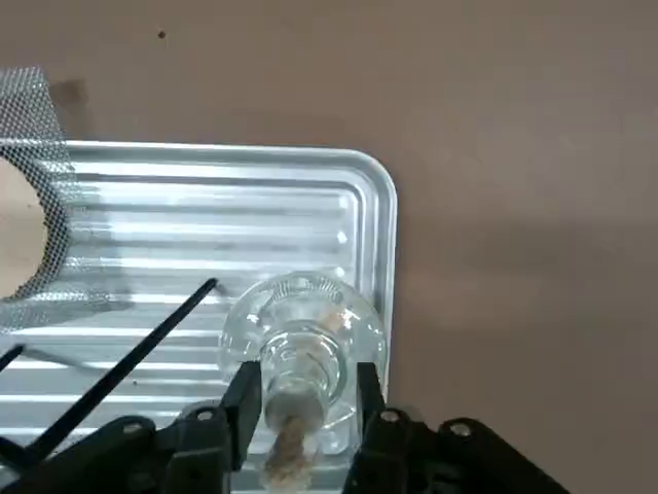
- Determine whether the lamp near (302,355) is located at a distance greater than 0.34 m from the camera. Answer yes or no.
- No
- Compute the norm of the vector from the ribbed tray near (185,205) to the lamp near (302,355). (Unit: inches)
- Somewhere around 4.4 in.
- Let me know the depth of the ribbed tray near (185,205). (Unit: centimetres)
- Maybe 21.7 cm.
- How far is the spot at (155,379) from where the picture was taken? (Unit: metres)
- About 0.229 m.
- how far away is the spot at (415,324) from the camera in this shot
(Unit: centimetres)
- About 23.4 cm.
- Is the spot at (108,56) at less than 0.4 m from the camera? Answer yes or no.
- Yes
